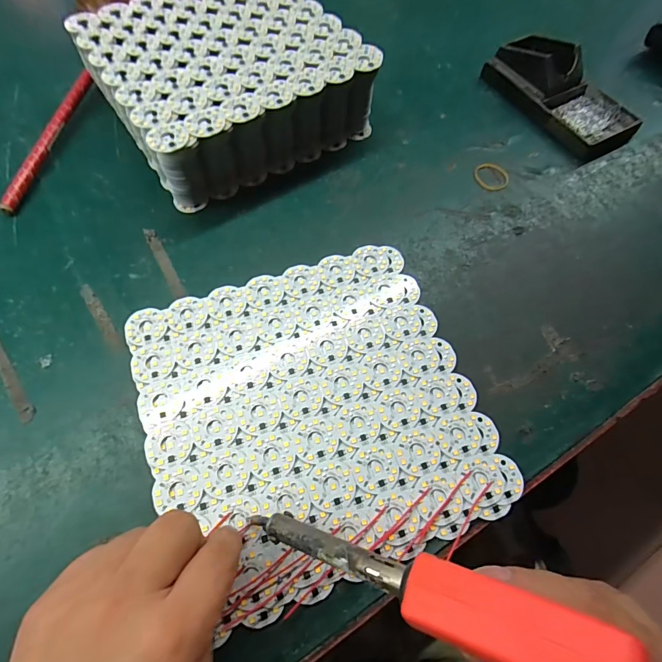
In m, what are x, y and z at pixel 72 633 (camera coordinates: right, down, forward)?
(-0.100, 0.117, 0.153)

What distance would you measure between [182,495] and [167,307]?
0.139m

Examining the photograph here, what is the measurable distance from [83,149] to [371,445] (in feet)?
1.276

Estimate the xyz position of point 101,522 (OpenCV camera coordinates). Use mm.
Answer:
(-144, 120, 248)

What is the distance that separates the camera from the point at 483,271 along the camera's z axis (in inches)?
13.28

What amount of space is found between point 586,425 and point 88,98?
54.2 centimetres

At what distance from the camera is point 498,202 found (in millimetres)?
373

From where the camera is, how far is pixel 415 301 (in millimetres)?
319

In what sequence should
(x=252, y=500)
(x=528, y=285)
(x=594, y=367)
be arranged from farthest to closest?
(x=528, y=285), (x=594, y=367), (x=252, y=500)

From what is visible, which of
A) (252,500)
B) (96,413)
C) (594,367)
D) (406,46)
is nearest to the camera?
(252,500)

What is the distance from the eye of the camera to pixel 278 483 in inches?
9.97

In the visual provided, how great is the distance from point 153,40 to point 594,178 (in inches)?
17.07

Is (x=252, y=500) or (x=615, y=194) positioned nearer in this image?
(x=252, y=500)

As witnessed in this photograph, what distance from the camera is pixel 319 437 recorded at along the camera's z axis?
0.876 feet

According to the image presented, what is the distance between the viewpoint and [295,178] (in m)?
0.379

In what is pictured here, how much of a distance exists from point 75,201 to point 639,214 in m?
0.522

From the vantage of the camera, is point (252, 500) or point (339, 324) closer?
point (252, 500)

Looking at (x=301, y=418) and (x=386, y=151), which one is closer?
(x=301, y=418)

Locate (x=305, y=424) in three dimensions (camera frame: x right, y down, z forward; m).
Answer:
(-0.018, 0.064, 0.271)

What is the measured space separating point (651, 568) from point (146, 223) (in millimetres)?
1378

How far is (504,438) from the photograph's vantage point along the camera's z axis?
0.274 m

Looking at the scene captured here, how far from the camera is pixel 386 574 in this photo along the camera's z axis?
179mm

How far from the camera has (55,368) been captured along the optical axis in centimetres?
28.9
